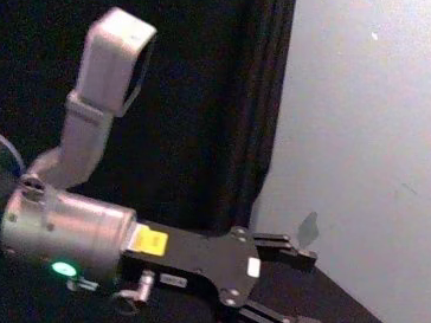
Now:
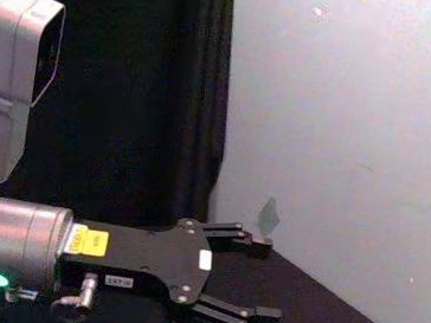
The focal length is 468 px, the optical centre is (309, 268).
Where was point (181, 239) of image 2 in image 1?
[233, 246]
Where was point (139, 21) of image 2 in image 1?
[201, 34]
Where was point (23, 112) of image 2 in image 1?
[109, 121]
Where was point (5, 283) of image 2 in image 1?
[72, 272]
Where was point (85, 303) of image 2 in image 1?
[142, 298]
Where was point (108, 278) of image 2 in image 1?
[163, 276]
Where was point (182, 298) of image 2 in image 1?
[230, 301]
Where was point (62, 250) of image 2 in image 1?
[125, 247]
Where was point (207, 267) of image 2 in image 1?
[255, 275]
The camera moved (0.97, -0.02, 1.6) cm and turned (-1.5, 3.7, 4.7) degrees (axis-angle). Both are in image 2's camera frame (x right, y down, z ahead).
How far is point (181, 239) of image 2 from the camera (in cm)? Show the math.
Match in image 1: (233, 246)
Lens distortion: small
With the camera's turn undone = (233, 246) rotated by (1.5, -3.7, -4.7) degrees = (199, 241)
Shift in x = 199 - 181 = 18 px
Pixels from centre = 199 - 309 = -110 px
Depth = (focal length · move right - pixels from centre · move ahead) / shift = (468 · 0.97 - (-110) · 1.6) / 18 = (453.96 - (-176)) / 18 = 629.96 / 18 = 35.0 cm
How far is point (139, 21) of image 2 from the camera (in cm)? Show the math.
Match in image 1: (201, 34)
Lens distortion: small
With the camera's turn undone = (201, 34) rotated by (1.5, -3.7, -4.7) degrees = (147, 25)
Shift in x = 147 - 139 = 8 px, too small to triangulate
Depth by eye ≈ 84.1 cm
